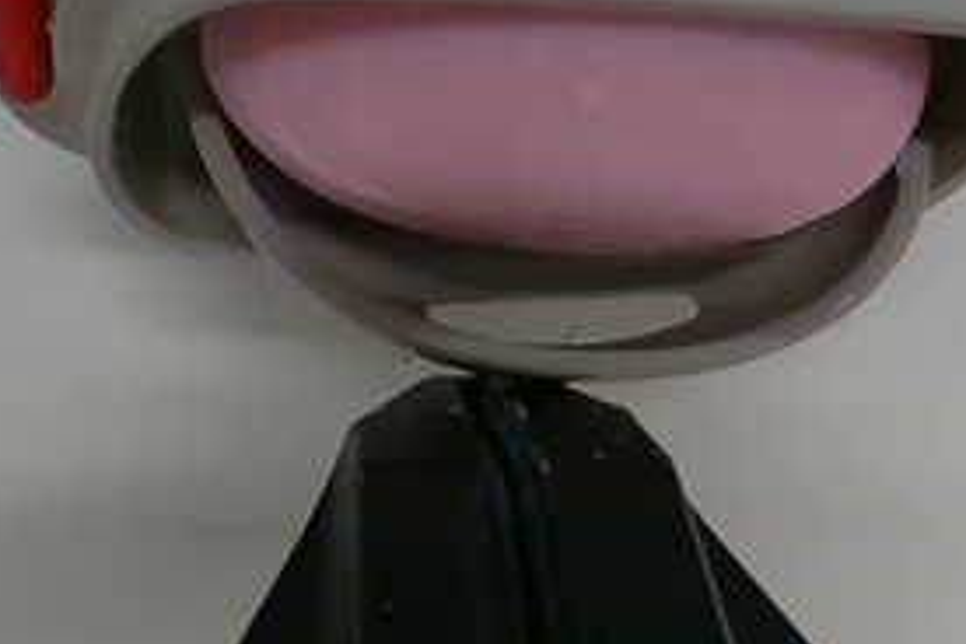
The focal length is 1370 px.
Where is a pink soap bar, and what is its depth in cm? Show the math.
Location: (519, 127)
Edges: (228, 115), (902, 151)
Size in pixels = √((902 - 228)² + (151 - 115)²) = 675 px
Real size ≈ 3.9 cm
Depth = focal length · real size / size in pixels = 1370 · 3.9 / 675 = 7.9 cm
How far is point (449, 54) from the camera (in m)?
0.07
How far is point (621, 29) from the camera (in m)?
0.08
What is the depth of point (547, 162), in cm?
7.6
